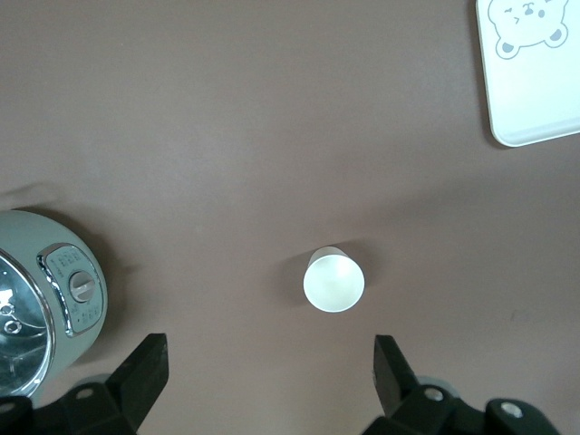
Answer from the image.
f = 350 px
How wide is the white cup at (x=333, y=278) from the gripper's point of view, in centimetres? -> 7.6
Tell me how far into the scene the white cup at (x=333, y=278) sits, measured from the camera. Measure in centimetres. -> 44.4
